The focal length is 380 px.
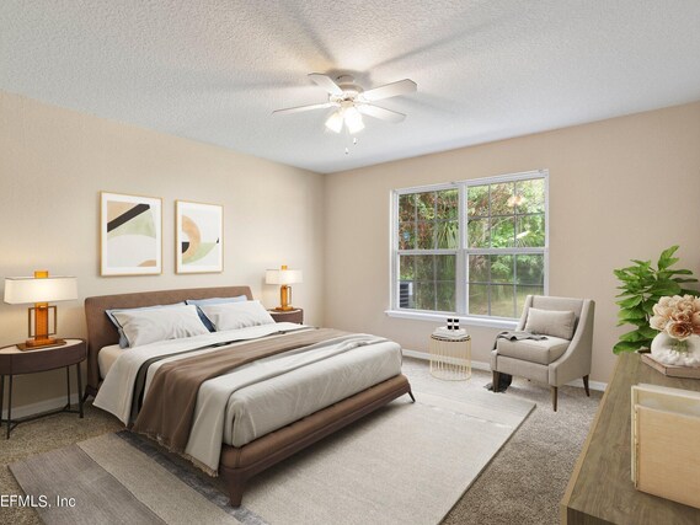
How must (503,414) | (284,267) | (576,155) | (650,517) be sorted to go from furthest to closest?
(284,267)
(576,155)
(503,414)
(650,517)

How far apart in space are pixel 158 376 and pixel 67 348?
1.04 metres

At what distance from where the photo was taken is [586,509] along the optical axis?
87 cm

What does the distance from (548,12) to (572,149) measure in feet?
7.47

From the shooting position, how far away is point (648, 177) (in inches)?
148

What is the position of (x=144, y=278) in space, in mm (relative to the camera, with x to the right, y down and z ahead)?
(-2246, 175, 4055)

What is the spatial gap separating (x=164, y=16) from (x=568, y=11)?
2.33 metres

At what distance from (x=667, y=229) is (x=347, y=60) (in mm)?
3325

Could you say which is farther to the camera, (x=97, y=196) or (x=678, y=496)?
(x=97, y=196)

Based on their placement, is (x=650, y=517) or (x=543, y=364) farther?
(x=543, y=364)

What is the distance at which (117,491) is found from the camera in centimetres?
218

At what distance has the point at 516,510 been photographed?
2095 mm

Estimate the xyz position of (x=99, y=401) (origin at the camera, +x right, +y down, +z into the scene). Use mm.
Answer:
(-2070, 1145, 3044)

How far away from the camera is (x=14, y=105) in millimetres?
3131

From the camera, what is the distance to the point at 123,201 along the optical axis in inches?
152

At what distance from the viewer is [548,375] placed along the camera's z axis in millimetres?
3480

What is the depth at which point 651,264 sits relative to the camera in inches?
147

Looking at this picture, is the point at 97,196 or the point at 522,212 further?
the point at 522,212

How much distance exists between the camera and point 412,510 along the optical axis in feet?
6.82

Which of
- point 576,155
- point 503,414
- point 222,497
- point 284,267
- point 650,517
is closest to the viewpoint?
point 650,517

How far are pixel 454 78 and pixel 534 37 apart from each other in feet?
2.11

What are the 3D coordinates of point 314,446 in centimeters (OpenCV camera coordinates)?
(-26, 134, 276)

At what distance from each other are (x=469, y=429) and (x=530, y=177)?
293 centimetres
